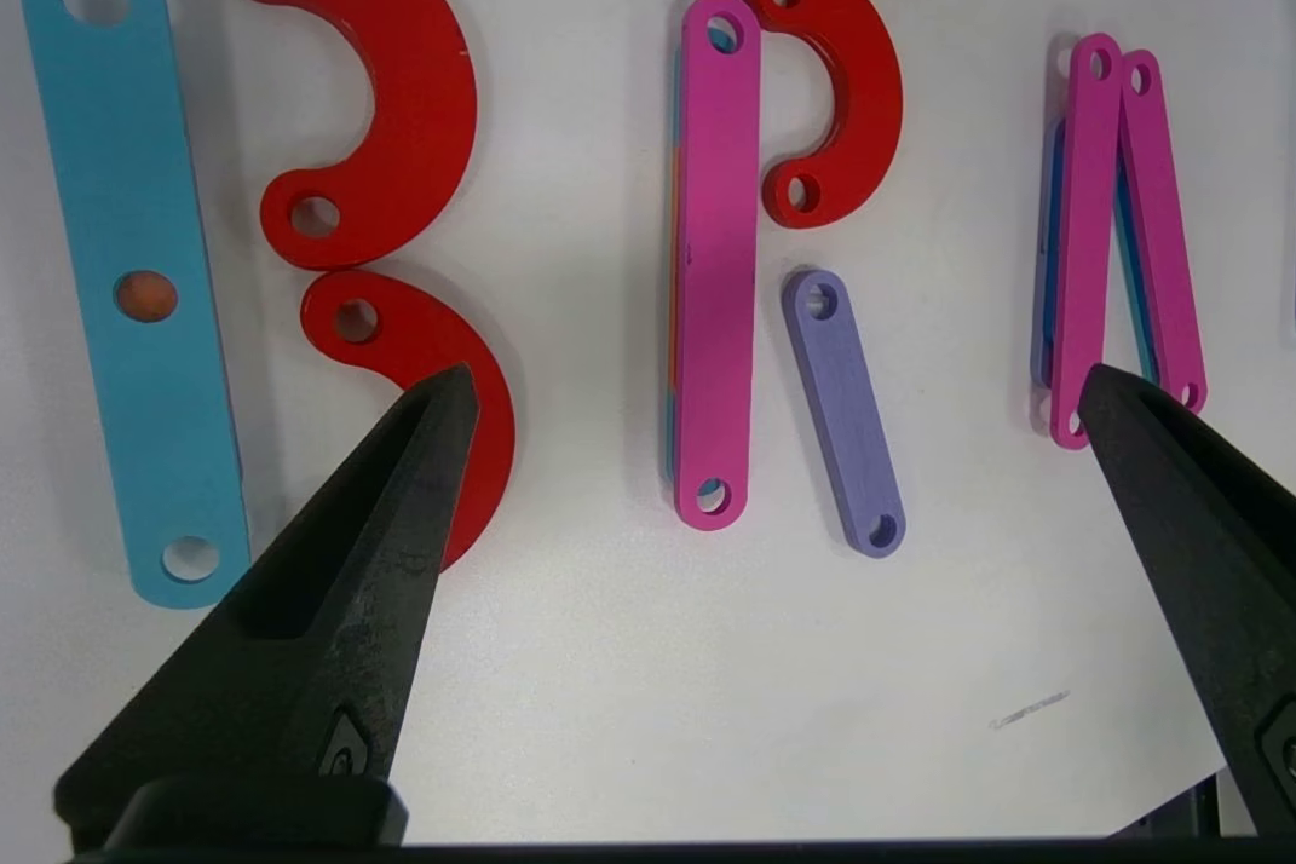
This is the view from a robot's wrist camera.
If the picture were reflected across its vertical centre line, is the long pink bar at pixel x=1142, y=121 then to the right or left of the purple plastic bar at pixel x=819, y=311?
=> left
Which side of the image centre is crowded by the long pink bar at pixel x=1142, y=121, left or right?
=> right
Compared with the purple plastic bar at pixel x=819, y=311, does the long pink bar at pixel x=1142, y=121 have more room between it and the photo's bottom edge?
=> yes
